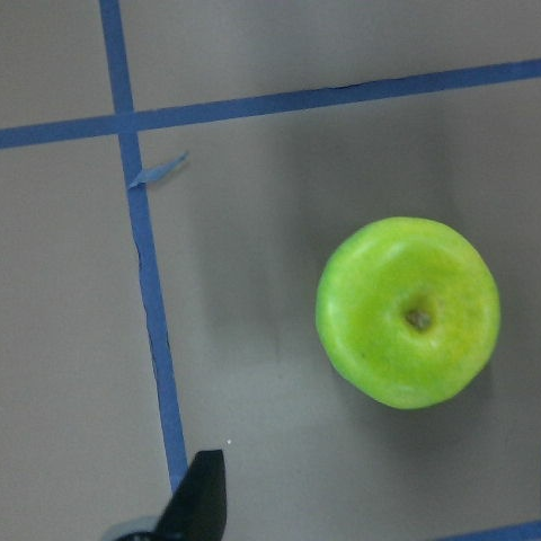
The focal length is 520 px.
Quick one: in the hand's frame, is the lime-green apple at column 408, row 299 up or down from the tool line, and how far?

4cm up.

how much further does the gripper need to advance to be level with the lime-green apple at column 408, row 299

Around 6cm.

Can you confirm the lime-green apple at column 408, row 299 lies to the right of the end effector? (Y/N)

Y.

